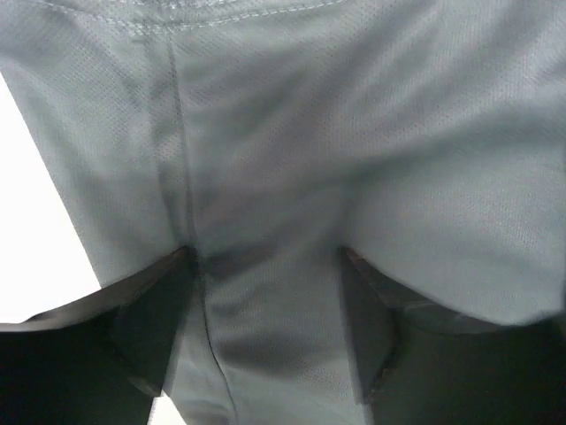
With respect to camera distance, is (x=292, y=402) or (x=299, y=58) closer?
(x=299, y=58)

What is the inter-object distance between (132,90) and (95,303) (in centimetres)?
7.9

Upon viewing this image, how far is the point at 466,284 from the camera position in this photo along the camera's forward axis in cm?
15.4

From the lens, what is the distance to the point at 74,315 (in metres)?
0.075

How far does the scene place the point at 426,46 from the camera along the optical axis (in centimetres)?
12.0

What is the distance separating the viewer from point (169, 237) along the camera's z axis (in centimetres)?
14.9

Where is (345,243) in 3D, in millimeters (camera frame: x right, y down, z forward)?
(29, 12, 147)

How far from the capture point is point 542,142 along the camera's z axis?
0.131m

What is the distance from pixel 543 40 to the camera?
0.118 m

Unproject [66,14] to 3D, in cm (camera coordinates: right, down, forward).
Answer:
(-7.2, -6.9, 11.7)

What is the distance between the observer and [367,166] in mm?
135

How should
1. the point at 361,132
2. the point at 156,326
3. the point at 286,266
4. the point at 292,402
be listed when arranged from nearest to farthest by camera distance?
the point at 156,326 → the point at 361,132 → the point at 286,266 → the point at 292,402

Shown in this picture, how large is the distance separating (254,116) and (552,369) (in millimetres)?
113

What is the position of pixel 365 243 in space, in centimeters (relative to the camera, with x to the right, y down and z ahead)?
(3.8, 1.2, 14.8)

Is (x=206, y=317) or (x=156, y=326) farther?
(x=206, y=317)

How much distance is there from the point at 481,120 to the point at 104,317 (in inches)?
5.46

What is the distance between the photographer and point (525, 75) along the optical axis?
0.402ft

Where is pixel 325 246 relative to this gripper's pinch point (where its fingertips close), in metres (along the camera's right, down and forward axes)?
(0.026, -0.004, -0.003)

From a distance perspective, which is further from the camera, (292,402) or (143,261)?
(292,402)

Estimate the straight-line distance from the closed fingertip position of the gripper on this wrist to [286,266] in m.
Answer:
0.012

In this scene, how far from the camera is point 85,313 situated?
77 mm

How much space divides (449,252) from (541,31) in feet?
0.282

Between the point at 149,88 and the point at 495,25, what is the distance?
12.3 centimetres

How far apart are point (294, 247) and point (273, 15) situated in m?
0.088

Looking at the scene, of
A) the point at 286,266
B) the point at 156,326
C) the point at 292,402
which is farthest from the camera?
the point at 292,402

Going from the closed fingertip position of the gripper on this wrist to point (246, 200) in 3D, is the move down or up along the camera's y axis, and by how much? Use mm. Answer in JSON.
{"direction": "up", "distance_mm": 23}

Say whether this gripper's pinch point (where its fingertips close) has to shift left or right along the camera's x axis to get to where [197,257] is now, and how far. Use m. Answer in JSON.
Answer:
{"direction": "left", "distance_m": 0.029}
